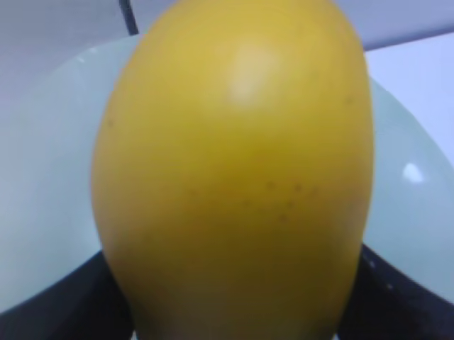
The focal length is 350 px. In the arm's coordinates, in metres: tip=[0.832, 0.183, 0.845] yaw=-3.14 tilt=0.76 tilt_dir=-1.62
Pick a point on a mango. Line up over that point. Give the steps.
Mango: at (233, 170)
Spot straight below the gripper: (234, 260)
Offset right in the picture: about -0.005 m
Offset up in the picture: about 0.009 m
Picture right, in the arm's axes = (cos(yaw), sin(yaw)) = (cos(-3.14), sin(-3.14)) = (-1.000, -0.002)
Picture up, in the arm's axes = (-sin(yaw), cos(yaw)) = (0.002, -1.000)
Move = offset right * picture right + offset up * picture up = -0.005 * (-1.000, -0.002) + 0.009 * (0.002, -1.000) = (0.005, -0.009) m
New position = tip + move = (0.832, 0.183) + (0.005, -0.009) = (0.837, 0.174) m
Length of the move = sqrt(0.005^2 + (-0.009)^2) = 0.010 m
Lined up before the move (within 0.02 m)? 0.010 < 0.02, so yes
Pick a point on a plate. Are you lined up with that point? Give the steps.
Plate: at (50, 177)
Spot straight below the gripper: (234, 260)
Offset right in the picture: about -0.080 m
Offset up in the picture: about 0.036 m
Picture right, in the arm's axes = (cos(yaw), sin(yaw)) = (cos(-3.14), sin(-3.14)) = (-1.000, -0.002)
Picture up, in the arm's axes = (-sin(yaw), cos(yaw)) = (0.002, -1.000)
Move = offset right * picture right + offset up * picture up = -0.080 * (-1.000, -0.002) + 0.036 * (0.002, -1.000) = (0.080, -0.036) m
New position = tip + move = (0.832, 0.183) + (0.080, -0.036) = (0.912, 0.147) m
Length of the move = sqrt(0.080^2 + (-0.036)^2) = 0.088 m
Lined up (within 0.02 m)? 0.088 >= 0.02, so no
